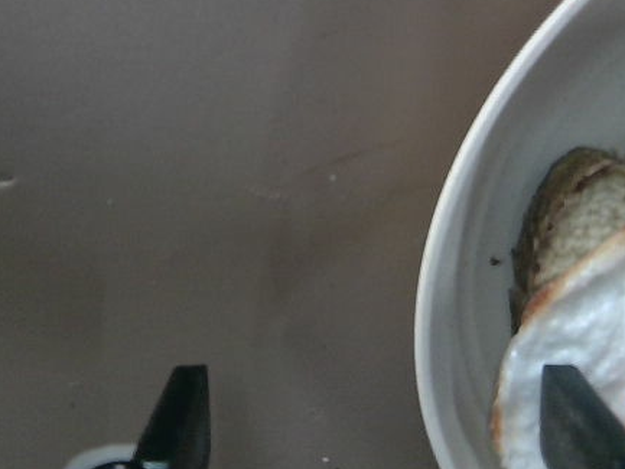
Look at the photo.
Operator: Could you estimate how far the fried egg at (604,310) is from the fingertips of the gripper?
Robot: The distance separating the fried egg at (604,310) from the fingertips is 0.057m.
